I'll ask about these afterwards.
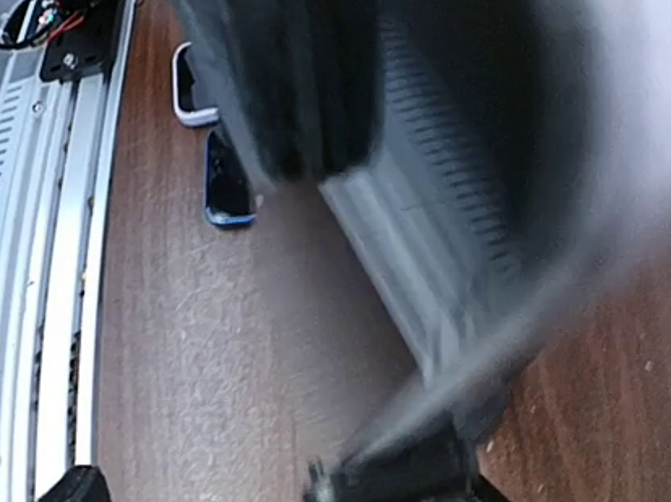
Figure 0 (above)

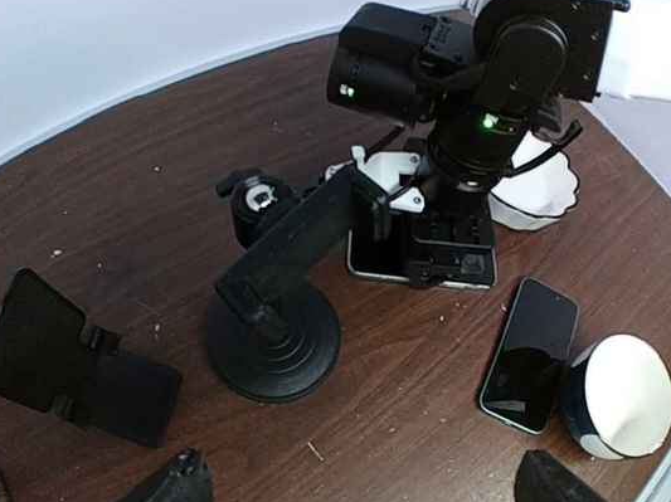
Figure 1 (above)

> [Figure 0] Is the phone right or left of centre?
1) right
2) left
2
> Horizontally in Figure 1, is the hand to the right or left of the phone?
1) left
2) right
1
